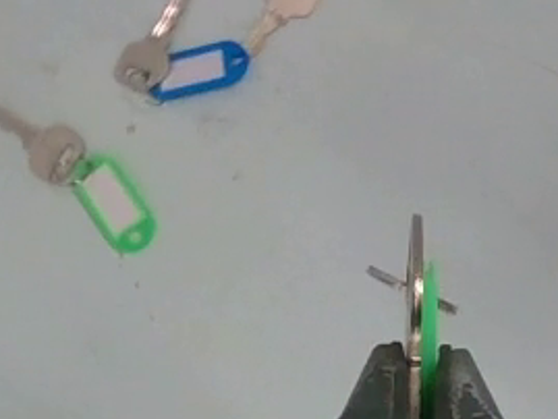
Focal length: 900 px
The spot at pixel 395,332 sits 0.368 m from the camera.
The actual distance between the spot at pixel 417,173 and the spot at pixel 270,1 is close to 0.106 m.
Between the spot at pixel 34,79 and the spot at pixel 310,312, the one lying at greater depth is the spot at pixel 34,79.
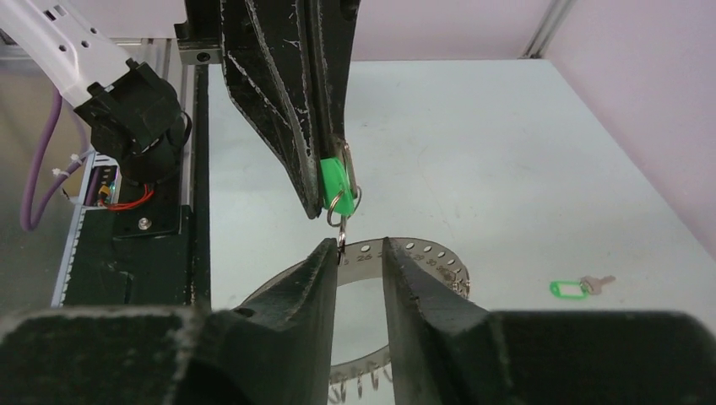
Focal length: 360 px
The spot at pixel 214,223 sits 0.455 m from the camera.
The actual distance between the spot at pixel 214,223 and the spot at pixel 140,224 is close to 0.080 m.
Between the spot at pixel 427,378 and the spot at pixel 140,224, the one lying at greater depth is the spot at pixel 140,224.
